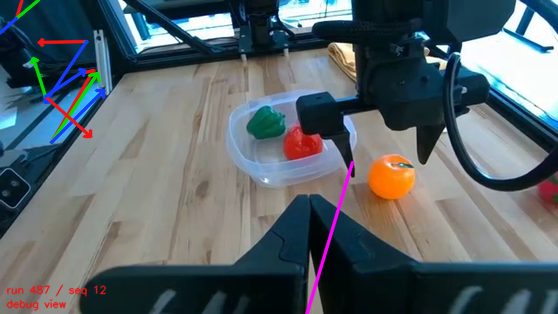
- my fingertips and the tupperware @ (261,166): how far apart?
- 25.8 cm
